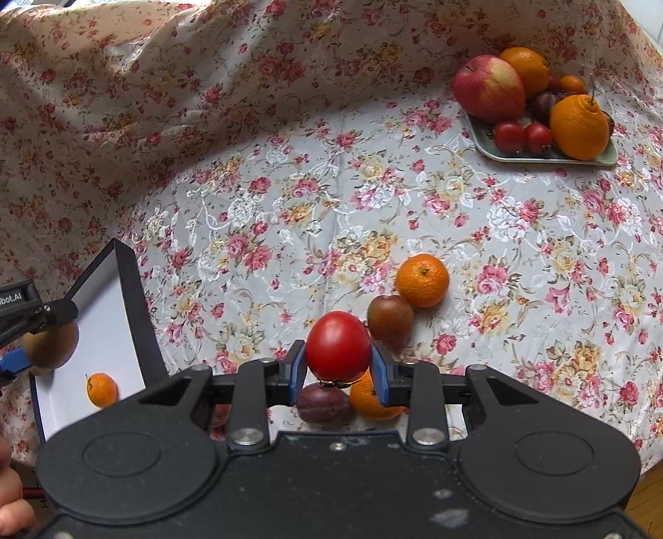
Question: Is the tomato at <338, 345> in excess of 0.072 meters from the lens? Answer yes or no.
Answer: Yes.

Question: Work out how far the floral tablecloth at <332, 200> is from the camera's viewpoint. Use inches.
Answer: Around 11.5 inches.

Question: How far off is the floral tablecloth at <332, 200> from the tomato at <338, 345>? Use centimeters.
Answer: Around 20.1 centimeters.

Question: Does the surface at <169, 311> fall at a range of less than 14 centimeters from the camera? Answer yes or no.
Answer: No.

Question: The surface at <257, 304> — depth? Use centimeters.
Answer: Around 27.3 centimeters.

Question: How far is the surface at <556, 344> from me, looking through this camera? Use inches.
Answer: Around 7.8 inches.

